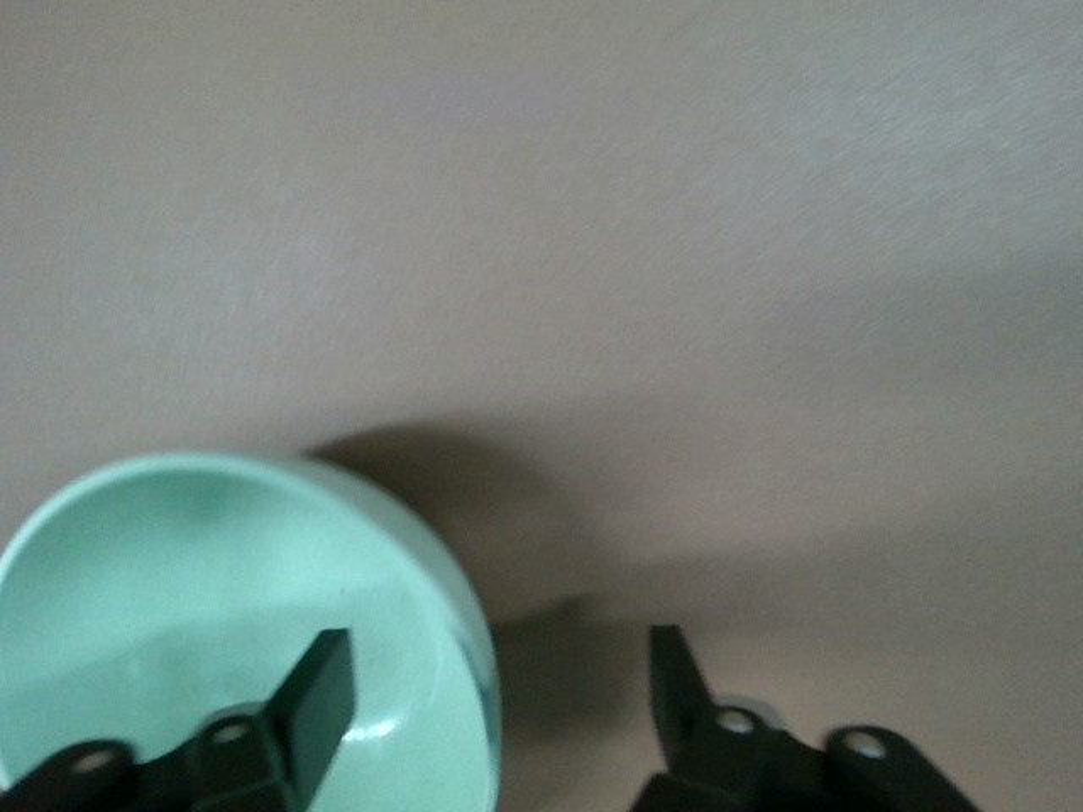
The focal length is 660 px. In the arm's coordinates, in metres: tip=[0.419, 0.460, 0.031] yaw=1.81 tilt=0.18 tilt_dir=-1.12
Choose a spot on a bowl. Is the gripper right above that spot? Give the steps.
Bowl: pixel (219, 611)
Going straight down, the gripper lands at: (502, 647)
Error right in the picture ≈ -0.092 m
Error up in the picture ≈ -0.006 m (measured parallel to the ground, though from here the point appears above the landing spot)
Picture right, in the arm's axes = (cos(yaw), sin(yaw)) = (cos(1.81), sin(1.81)) = (-0.237, 0.972)
Picture up, in the arm's axes = (-sin(yaw), cos(yaw)) = (-0.972, -0.237)
Move = error right · picture right + error up · picture up = -0.092 · (-0.237, 0.972) + (-0.006) · (-0.972, -0.237) = (0.028, -0.088) m
New position = tip + move = (0.419, 0.460) + (0.028, -0.088) = (0.447, 0.372) m
Distance to move = √(0.028² + (-0.088)²) = 0.092 m
Lined up (within 0.02 m)? 0.092 ≥ 0.02, so no
